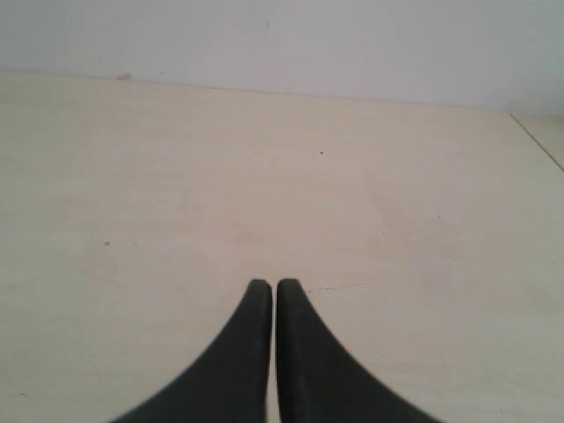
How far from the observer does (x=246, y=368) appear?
7.4 cm

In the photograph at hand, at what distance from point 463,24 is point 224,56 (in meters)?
0.319

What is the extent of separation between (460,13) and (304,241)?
391mm

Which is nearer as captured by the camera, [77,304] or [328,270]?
[77,304]

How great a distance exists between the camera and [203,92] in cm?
61.2

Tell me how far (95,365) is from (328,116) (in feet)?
1.372

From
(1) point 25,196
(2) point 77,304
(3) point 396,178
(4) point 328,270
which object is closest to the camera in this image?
(2) point 77,304

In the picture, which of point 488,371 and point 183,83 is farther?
point 183,83

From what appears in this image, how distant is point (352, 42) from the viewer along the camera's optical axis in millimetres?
588

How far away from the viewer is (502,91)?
0.620 meters

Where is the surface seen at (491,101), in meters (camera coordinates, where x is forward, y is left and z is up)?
(0.630, -0.303, 0.133)

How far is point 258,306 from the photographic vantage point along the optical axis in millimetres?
98

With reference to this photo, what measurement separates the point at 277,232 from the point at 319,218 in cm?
4.5

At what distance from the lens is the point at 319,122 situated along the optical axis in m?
0.563

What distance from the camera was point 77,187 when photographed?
406 mm

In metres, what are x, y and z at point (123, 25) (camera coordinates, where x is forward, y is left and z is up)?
(0.595, 0.213, 0.229)

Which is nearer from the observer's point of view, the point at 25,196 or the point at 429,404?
the point at 429,404

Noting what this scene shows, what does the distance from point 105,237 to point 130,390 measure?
140 millimetres

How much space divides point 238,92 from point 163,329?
1.346 feet

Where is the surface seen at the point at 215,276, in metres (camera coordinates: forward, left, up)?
(0.326, 0.049, -0.062)

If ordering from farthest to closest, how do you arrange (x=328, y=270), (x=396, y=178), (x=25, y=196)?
1. (x=396, y=178)
2. (x=25, y=196)
3. (x=328, y=270)

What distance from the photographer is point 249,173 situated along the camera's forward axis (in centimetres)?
44.9

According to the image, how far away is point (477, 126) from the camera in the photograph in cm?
58.9
